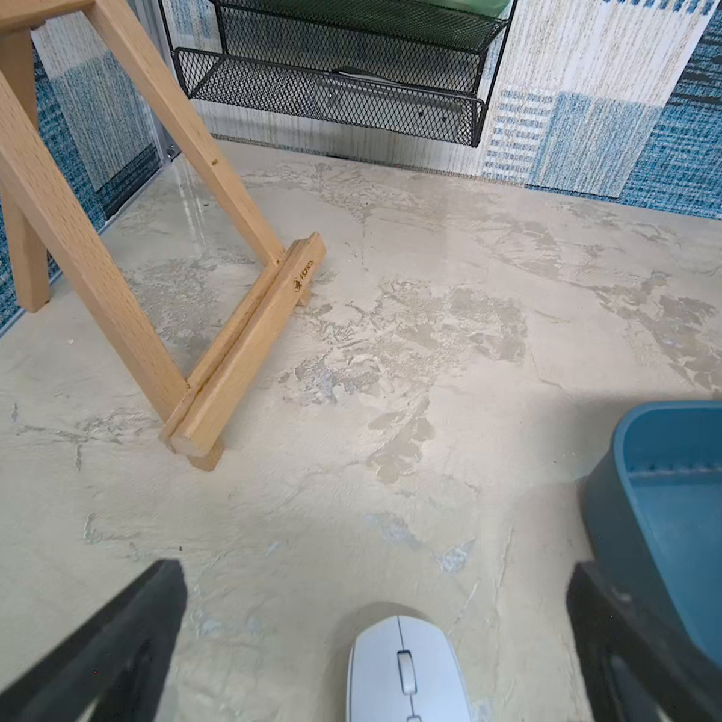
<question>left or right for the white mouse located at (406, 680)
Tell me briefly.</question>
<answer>I'd say right.</answer>
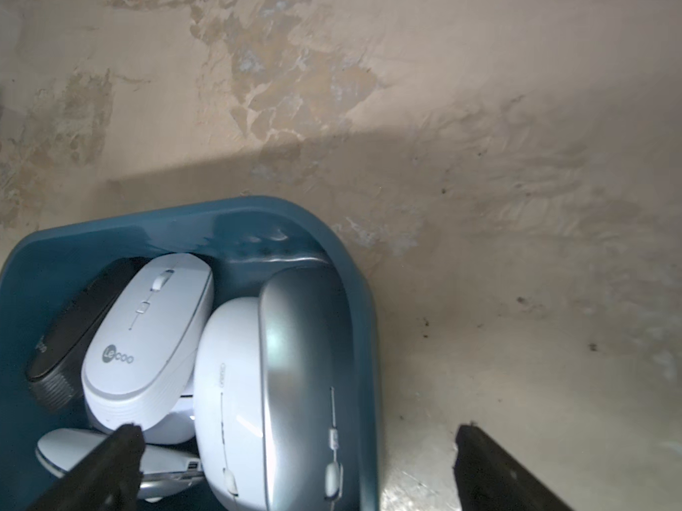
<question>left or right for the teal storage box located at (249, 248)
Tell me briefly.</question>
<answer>I'd say left.</answer>
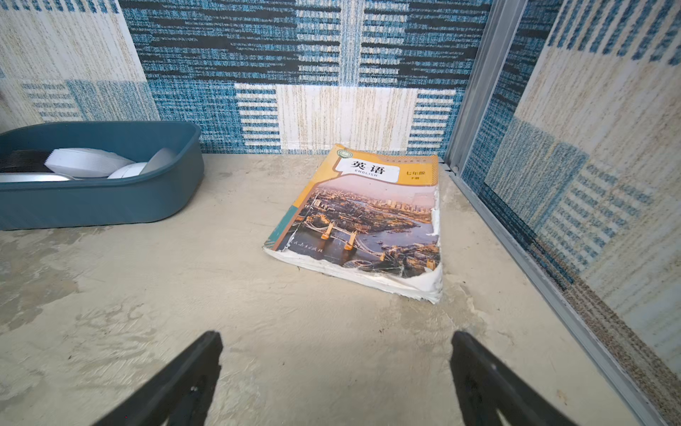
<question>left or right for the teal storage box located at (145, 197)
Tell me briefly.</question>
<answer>I'd say left.</answer>
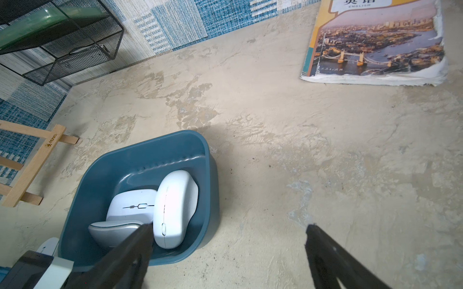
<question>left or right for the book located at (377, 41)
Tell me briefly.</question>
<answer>I'd say right.</answer>
